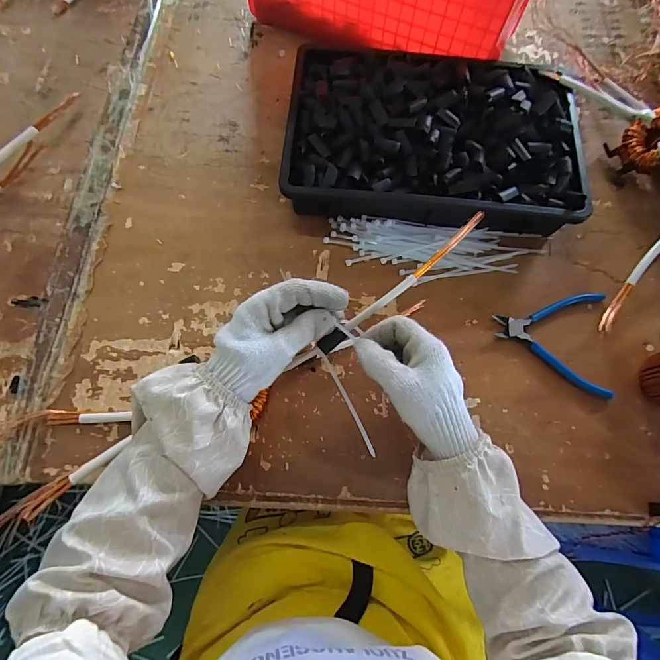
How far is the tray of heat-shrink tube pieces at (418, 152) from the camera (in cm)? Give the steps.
Edges: (285, 130), (585, 156)
Actual size ≈ 39.3 cm
Size in pixels = sqrt((585 - 285)^2 + (156 - 130)^2) = 301 px
Focal length ≈ 390 px
Distance from the camera = focal length * actual size / size in pixels = 390 * 39.3 / 301 = 50.9 cm
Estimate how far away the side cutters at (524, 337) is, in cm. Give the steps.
Edges: (492, 316), (613, 396)
Actual size ≈ 17.1 cm
Size in pixels = sqrt((613 - 492)^2 + (396 - 316)^2) = 145 px
Distance from the camera = focal length * actual size / size in pixels = 390 * 17.1 / 145 = 46.0 cm
